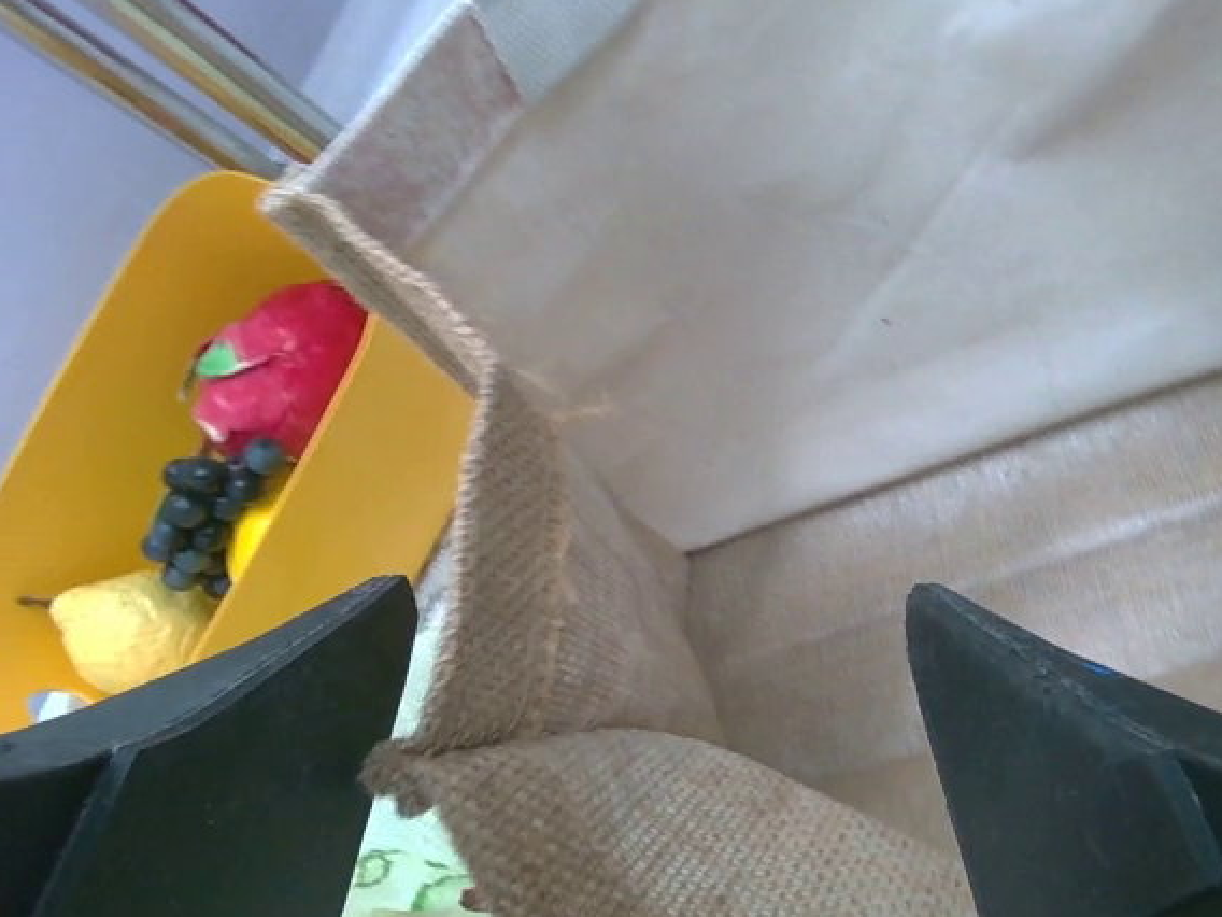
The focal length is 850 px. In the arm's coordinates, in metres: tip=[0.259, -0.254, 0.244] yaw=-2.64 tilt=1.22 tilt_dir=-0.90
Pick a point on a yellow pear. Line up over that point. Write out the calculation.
Yellow pear: pixel (130, 629)
Going straight down, the gripper lands at: (892, 694)
Offset right in the image: about -0.397 m
Offset up in the image: about 0.040 m
Image right, in the arm's axes = (cos(yaw), sin(yaw)) = (cos(-2.64), sin(-2.64)) = (-0.877, -0.481)
Image up, in the arm's axes = (-sin(yaw), cos(yaw)) = (0.481, -0.877)
Move = offset right * image right + offset up * image up = -0.397 * (-0.877, -0.481) + 0.040 * (0.481, -0.877) = (0.367, 0.156) m
Target = tip + move = (0.259, -0.254) + (0.367, 0.156) = (0.626, -0.098) m
Length of the move = sqrt(0.367^2 + 0.156^2) = 0.399 m
Lined up already (within 0.02 m)? 0.399 >= 0.02, so no
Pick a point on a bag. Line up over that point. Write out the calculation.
Bag: pixel (870, 285)
Going straight down, the gripper lands at: (892, 694)
Offset right in the image: about 0.022 m, after correcting for the viewing angle (in raw pixels, the point is left of the landing spot)
Offset up in the image: about 0.120 m
Image right, in the arm's axes = (cos(yaw), sin(yaw)) = (cos(-2.64), sin(-2.64)) = (-0.877, -0.481)
Image up, in the arm's axes = (-sin(yaw), cos(yaw)) = (0.481, -0.877)
Move = offset right * image right + offset up * image up = 0.022 * (-0.877, -0.481) + 0.120 * (0.481, -0.877) = (0.038, -0.116) m
Target = tip + move = (0.259, -0.254) + (0.038, -0.116) = (0.297, -0.370) m
Length of the move = sqrt(0.038^2 + (-0.116)^2) = 0.122 m
Lined up already (within 0.02 m)? 0.122 >= 0.02, so no
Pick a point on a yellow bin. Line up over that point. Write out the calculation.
Yellow bin: pixel (364, 506)
Going straight down, the gripper lands at: (892, 694)
Offset right in the image: about -0.225 m
Offset up in the image: about 0.087 m
Image right, in the arm's axes = (cos(yaw), sin(yaw)) = (cos(-2.64), sin(-2.64)) = (-0.877, -0.481)
Image up, in the arm's axes = (-sin(yaw), cos(yaw)) = (0.481, -0.877)
Move = offset right * image right + offset up * image up = -0.225 * (-0.877, -0.481) + 0.087 * (0.481, -0.877) = (0.239, 0.032) m
Target = tip + move = (0.259, -0.254) + (0.239, 0.032) = (0.498, -0.222) m
Length of the move = sqrt(0.239^2 + 0.032^2) = 0.241 m
Lined up already (within 0.02 m)? 0.241 >= 0.02, so no
